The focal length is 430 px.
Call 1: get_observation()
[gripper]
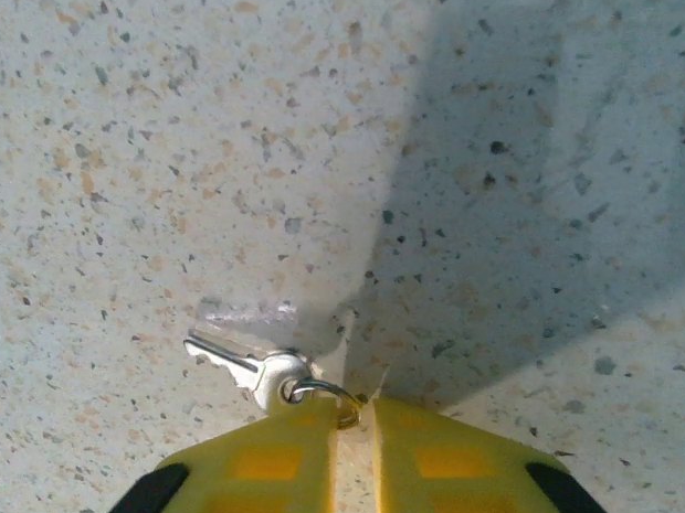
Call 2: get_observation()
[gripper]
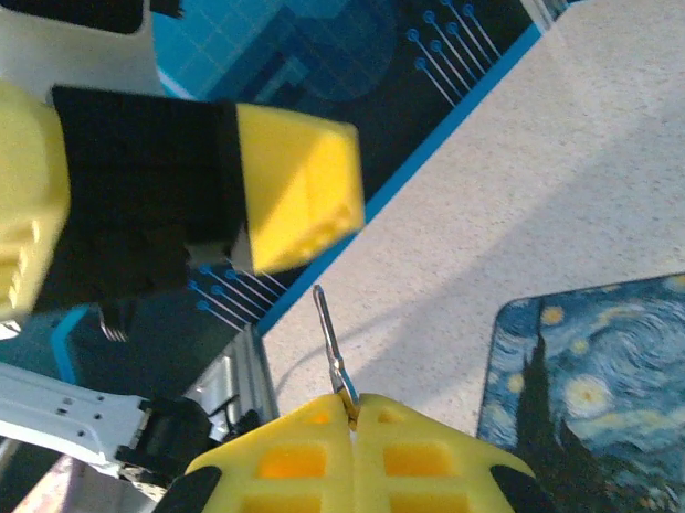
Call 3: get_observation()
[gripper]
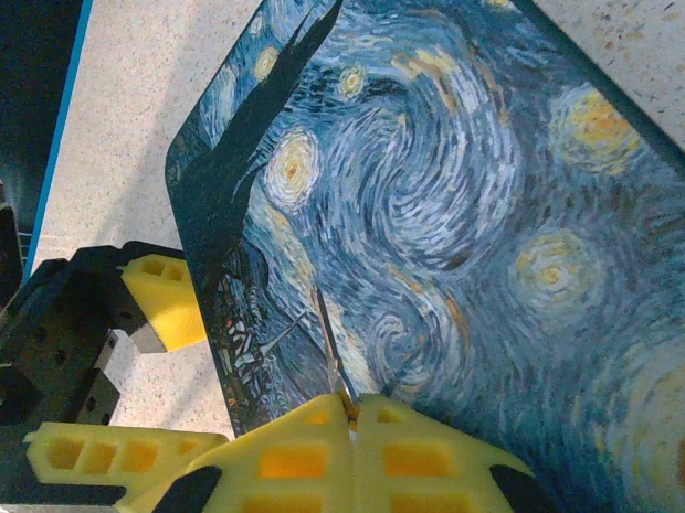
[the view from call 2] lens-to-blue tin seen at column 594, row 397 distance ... 0.214 m
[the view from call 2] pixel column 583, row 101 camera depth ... 0.485 m
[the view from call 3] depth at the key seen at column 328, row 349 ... 0.106 m
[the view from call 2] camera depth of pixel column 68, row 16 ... 0.132 m
